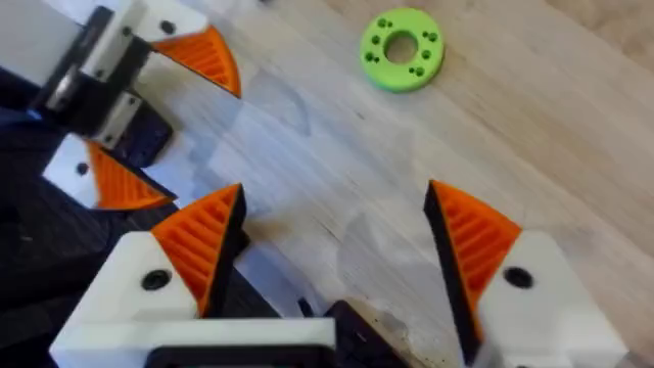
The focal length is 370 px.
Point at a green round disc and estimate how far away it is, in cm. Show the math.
Location: (410, 21)
Edges: (360, 50), (442, 50)
Size in pixels = 442 − 360 = 82 px
Real size ≈ 8.8 cm
Depth = focal length × real size ÷ size in pixels = 370 × 8.8 ÷ 82 = 39.7 cm
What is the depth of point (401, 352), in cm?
40.9
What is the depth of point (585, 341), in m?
0.10
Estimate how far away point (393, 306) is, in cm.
41.3
